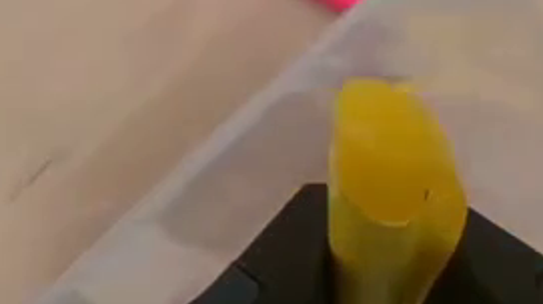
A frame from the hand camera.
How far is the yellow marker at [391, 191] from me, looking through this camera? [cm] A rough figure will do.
8

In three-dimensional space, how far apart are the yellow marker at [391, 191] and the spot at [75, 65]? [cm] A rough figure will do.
11

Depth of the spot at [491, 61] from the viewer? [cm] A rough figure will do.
18

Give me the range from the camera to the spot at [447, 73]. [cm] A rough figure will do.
18

